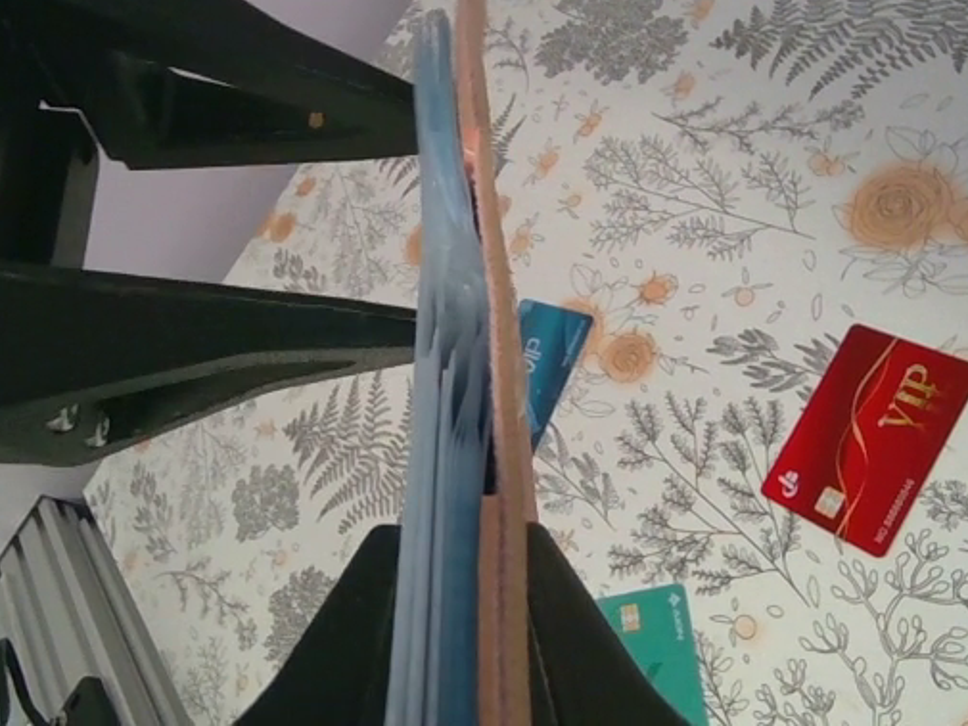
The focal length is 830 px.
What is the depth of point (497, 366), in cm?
8.8
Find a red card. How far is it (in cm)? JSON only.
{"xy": [863, 447], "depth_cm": 33.2}
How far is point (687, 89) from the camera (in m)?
0.478
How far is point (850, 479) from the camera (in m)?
0.329
